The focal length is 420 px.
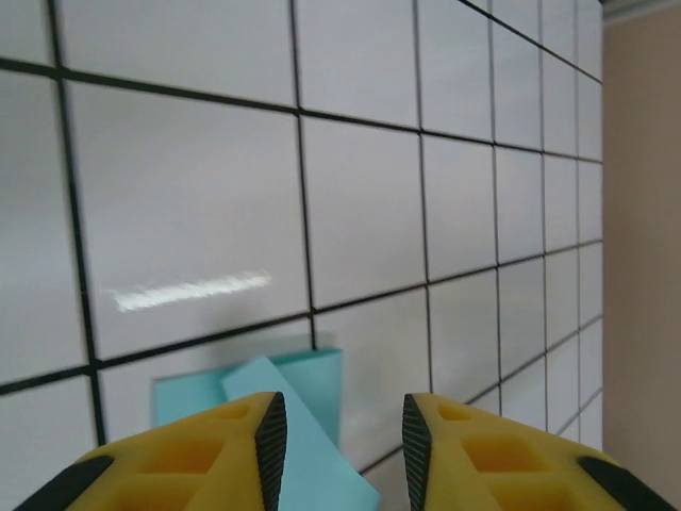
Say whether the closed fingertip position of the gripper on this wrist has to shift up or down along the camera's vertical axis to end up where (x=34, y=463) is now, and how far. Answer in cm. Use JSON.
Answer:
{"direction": "down", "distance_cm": 3.3}

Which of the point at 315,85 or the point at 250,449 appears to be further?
the point at 315,85

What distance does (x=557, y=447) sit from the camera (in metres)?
0.065

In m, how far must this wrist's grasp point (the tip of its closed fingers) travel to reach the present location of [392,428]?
0.184

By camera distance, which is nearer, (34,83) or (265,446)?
(265,446)

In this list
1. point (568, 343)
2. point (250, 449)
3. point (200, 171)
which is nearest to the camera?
point (250, 449)

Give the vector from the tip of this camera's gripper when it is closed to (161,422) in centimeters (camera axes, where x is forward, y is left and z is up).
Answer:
(7.0, 7.1, -3.0)

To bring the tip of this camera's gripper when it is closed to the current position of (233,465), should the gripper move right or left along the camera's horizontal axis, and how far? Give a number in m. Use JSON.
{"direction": "left", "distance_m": 0.017}

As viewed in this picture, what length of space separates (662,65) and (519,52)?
332 millimetres

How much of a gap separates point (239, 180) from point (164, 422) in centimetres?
10.4

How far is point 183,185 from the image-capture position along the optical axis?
6.59 inches

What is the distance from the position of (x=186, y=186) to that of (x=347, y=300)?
105 millimetres

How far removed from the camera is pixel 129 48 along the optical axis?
0.152m

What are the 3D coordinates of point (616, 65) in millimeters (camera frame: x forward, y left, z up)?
(585, -390, 270)

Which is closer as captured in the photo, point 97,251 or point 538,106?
point 97,251

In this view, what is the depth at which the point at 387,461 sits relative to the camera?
25.9 centimetres

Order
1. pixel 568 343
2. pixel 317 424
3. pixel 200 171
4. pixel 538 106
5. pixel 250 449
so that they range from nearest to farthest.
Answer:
pixel 250 449 → pixel 200 171 → pixel 317 424 → pixel 538 106 → pixel 568 343

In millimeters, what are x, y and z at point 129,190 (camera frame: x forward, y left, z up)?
(153, 77, 25)

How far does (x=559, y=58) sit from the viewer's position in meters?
0.435

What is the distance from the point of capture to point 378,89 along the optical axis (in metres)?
0.244

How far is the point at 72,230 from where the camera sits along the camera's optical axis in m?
0.141

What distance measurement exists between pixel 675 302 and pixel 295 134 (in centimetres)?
61.2

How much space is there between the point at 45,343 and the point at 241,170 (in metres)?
0.098

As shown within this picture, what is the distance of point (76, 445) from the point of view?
0.471 ft

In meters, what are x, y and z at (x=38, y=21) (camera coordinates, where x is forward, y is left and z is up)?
(0.134, 0.096, 0.076)

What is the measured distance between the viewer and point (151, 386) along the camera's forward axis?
0.527ft

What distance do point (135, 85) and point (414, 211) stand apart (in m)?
0.173
